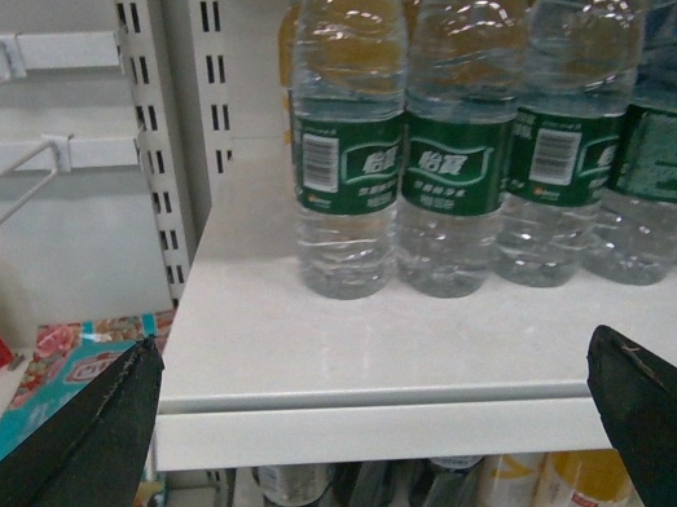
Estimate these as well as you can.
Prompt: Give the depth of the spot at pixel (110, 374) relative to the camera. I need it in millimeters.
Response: About 85mm.

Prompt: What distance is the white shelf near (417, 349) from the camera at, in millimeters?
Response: About 298mm.

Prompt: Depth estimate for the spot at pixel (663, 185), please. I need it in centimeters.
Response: About 31.2cm.

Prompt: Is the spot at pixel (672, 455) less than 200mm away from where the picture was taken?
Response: Yes.

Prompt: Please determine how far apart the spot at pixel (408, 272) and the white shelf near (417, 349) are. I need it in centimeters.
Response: About 6.2cm.

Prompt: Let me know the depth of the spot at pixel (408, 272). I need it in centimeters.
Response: About 34.3cm.

